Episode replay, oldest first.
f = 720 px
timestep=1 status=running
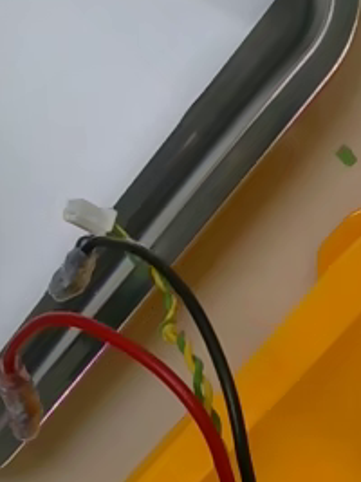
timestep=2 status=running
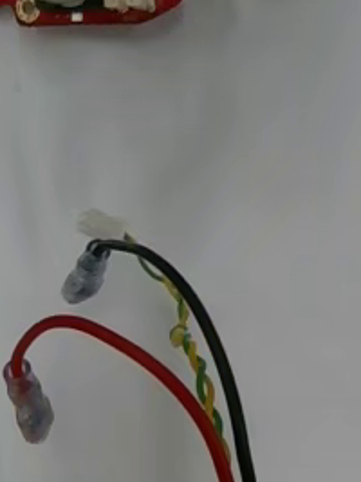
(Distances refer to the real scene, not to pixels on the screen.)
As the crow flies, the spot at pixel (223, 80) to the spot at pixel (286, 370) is 70 millimetres.
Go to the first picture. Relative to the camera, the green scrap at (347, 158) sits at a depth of 261 millimetres.
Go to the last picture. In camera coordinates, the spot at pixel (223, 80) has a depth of 161 millimetres.
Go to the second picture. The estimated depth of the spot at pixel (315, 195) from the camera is 161 millimetres.
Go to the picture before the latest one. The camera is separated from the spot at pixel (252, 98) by 242 millimetres.
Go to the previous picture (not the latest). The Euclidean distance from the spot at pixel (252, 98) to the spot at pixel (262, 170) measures 34 millimetres.
